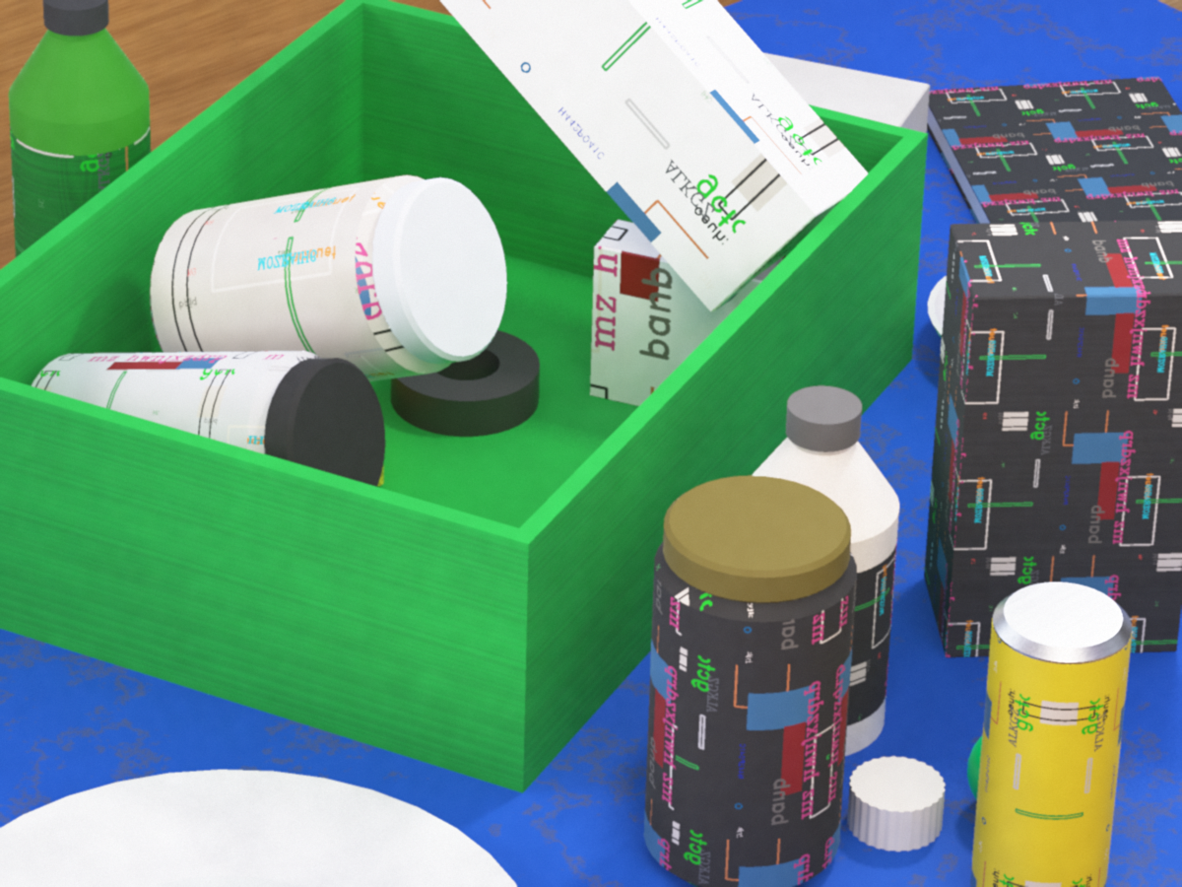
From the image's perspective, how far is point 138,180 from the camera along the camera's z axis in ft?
6.843

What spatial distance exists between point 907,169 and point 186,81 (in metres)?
0.548

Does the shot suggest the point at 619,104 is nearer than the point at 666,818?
No

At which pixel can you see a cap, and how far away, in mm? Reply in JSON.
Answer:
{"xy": [895, 803], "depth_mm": 1864}

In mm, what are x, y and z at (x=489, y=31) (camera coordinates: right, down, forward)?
(-46, -185, 2096)

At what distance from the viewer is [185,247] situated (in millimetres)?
2045

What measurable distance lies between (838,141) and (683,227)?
3.51 inches

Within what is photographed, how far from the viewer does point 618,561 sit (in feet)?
6.321

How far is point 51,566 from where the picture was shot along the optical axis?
1.959 meters

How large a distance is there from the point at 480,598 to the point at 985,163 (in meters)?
0.581

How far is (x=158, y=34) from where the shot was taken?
2505mm

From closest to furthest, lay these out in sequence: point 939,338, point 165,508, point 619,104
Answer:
point 165,508 < point 619,104 < point 939,338

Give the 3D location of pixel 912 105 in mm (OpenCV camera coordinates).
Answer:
(162, -170, 2353)

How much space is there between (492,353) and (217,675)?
0.277m

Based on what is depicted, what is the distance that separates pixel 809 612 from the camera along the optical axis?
1772 millimetres

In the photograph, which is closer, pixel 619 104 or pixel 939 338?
pixel 619 104

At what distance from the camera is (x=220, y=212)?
2.055 metres

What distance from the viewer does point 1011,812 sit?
70.75 inches
